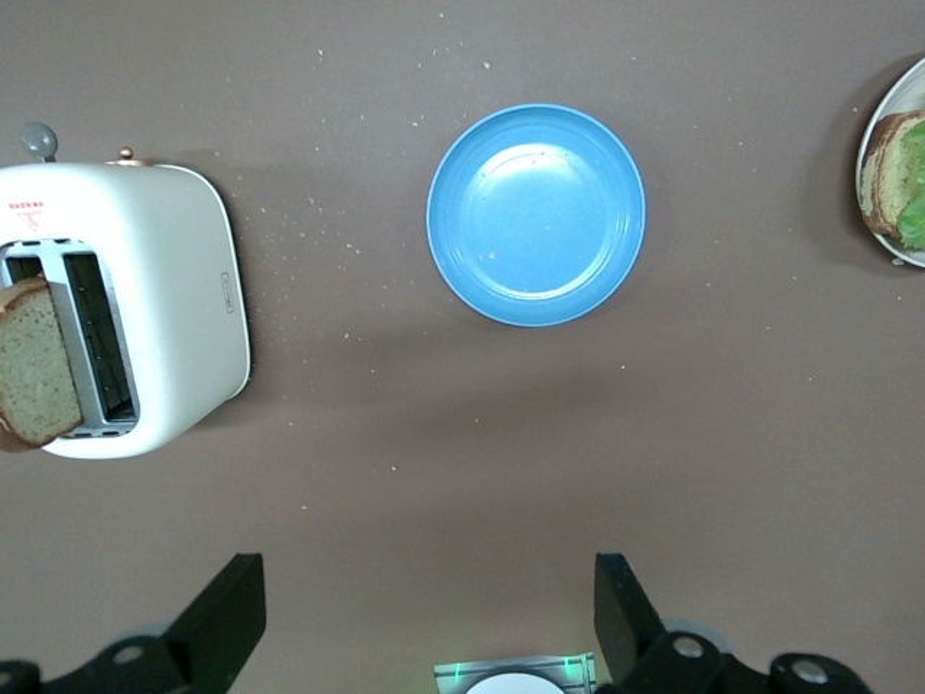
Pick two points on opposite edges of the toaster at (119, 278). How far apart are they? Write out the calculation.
True size ≈ 21.4 cm
Edges: (99, 164), (150, 450)
Apparent size = √((150 − 99)² + (450 − 164)²) = 291 px
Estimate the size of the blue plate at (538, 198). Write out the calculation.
True size ≈ 19.9 cm
Edges: (536, 104), (536, 326)
Apparent size = 326 − 104 = 222 px
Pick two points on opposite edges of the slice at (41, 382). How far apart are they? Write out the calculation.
True size ≈ 11.9 cm
Edges: (41, 278), (41, 446)
Apparent size = 446 − 278 = 168 px
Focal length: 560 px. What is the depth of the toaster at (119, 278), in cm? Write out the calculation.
Distance from the camera = focal length × true size / apparent size = 560 × 21.4 / 291 = 41.2 cm
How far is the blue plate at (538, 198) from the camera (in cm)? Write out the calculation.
Distance from the camera = focal length × true size / apparent size = 560 × 19.9 / 222 = 50.2 cm
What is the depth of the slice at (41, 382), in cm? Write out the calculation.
Distance from the camera = focal length × true size / apparent size = 560 × 11.9 / 168 = 39.7 cm
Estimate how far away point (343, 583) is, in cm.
65.4
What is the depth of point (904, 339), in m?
0.56
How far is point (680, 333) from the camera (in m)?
0.56
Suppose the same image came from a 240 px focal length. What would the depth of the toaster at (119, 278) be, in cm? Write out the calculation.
Distance from the camera = focal length × true size / apparent size = 240 × 21.4 / 291 = 17.6 cm
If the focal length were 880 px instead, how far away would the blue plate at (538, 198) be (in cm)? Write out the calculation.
Distance from the camera = focal length × true size / apparent size = 880 × 19.9 / 222 = 78.9 cm
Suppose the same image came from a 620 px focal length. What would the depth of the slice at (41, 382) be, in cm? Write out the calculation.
Distance from the camera = focal length × true size / apparent size = 620 × 11.9 / 168 = 43.9 cm
